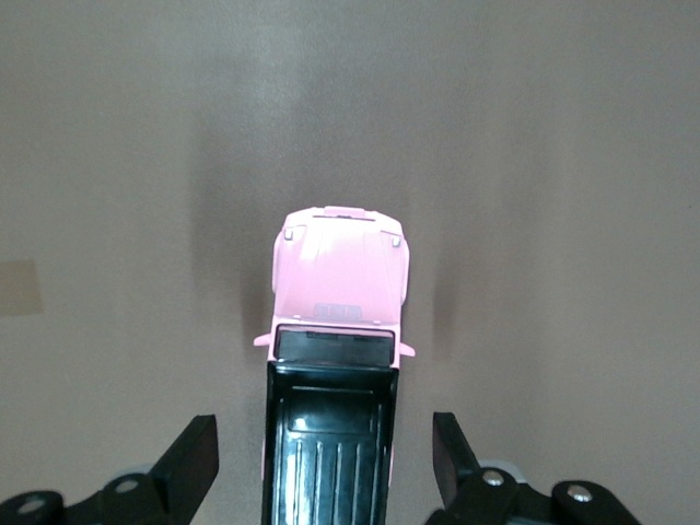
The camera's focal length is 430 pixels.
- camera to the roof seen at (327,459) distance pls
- The distance from the camera to the roof seen at (327,459) is 143 mm.
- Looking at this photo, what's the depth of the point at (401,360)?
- Measured from the camera, the point at (401,360) is 189 mm away.
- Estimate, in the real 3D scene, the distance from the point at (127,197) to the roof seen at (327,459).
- In the real scene, the point at (127,197) and the roof seen at (327,459) are separated by 132 mm, point to point.
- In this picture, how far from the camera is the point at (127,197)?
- From the look of it, the point at (127,197) is 177 mm from the camera.
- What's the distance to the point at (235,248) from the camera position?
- The camera sees the point at (235,248) at a depth of 181 mm.
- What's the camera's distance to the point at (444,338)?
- The z-distance from the camera to the point at (444,338) is 188 mm.
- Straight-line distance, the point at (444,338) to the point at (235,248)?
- The direct distance between the point at (444,338) and the point at (235,248) works out to 99 mm.
